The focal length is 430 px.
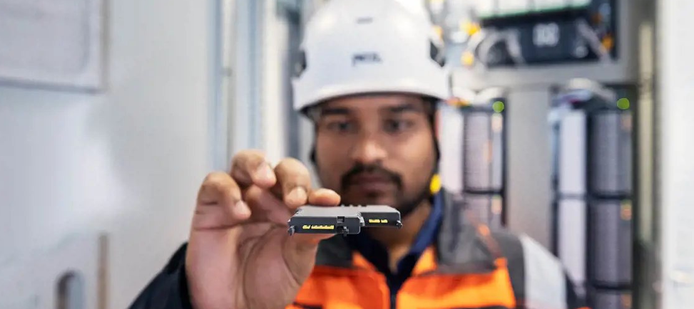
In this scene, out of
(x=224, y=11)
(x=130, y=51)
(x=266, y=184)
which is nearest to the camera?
(x=266, y=184)

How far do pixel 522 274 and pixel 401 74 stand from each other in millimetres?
407

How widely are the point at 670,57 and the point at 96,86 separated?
0.93m

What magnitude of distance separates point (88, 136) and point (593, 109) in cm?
94

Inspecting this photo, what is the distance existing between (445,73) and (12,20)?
2.00 feet

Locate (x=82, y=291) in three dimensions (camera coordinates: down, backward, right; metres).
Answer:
(0.16, -0.52, -0.32)

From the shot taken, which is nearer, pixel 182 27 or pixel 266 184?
pixel 266 184

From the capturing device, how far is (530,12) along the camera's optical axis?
0.99 m

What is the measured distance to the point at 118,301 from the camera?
0.55 m

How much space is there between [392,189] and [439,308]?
7.9 inches

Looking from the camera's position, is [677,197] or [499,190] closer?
[677,197]

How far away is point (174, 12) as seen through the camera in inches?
23.0

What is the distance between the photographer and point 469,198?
3.28 feet

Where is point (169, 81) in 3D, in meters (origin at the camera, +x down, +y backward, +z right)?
(-0.10, -0.58, -0.24)

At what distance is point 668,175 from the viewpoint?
0.77 metres

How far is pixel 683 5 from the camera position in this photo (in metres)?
0.77

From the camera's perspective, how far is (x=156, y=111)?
56cm

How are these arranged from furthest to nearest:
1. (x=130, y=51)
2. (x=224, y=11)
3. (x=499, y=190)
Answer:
(x=499, y=190) → (x=224, y=11) → (x=130, y=51)

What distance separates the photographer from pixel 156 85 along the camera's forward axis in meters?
0.56

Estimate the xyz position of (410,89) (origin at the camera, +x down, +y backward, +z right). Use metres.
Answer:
(-0.11, -0.70, 0.11)

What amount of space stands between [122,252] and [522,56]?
0.91 metres

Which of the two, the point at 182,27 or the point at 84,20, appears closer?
the point at 84,20

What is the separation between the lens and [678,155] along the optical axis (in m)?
0.77
